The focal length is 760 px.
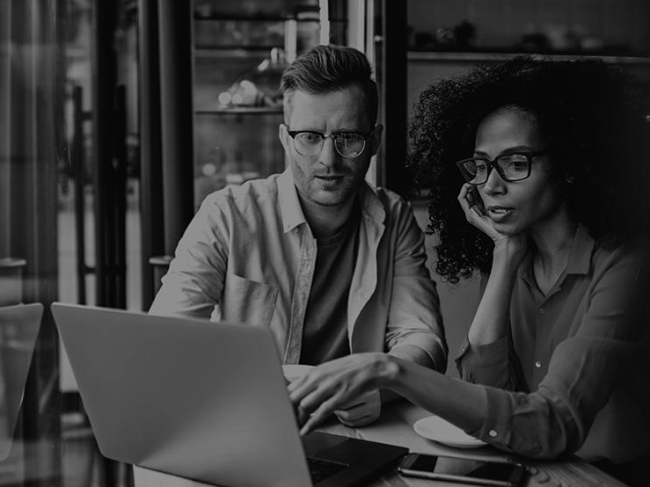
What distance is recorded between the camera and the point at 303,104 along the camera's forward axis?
1831 mm

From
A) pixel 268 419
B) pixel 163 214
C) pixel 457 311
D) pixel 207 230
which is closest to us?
pixel 268 419

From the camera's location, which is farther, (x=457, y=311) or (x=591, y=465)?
(x=457, y=311)

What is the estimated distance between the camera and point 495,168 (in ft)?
5.57

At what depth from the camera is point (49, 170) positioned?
2340 mm

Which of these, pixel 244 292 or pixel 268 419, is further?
pixel 244 292

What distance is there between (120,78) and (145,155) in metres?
0.64

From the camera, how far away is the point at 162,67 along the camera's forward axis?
2.98 meters

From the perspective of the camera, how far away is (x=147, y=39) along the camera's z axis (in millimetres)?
3274

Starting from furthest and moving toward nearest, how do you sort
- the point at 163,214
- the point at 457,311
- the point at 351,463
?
the point at 163,214
the point at 457,311
the point at 351,463

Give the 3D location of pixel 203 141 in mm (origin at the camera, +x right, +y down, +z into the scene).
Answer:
(-591, -494, 3674)

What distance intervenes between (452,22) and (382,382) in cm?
195

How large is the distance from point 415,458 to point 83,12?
296cm

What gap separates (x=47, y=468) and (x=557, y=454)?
1.91m

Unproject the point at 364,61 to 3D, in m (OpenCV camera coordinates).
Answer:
(0.10, -0.46, 1.90)

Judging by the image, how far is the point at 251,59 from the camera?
3.68 meters

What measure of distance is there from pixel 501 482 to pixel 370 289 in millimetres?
892

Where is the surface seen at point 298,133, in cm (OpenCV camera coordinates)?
(-6, -27, 182)

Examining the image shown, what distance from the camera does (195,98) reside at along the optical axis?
365 cm

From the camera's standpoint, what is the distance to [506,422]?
1.15 meters

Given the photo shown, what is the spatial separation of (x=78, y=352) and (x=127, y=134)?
2685 millimetres

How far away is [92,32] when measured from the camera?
341 centimetres

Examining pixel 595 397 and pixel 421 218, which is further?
pixel 421 218
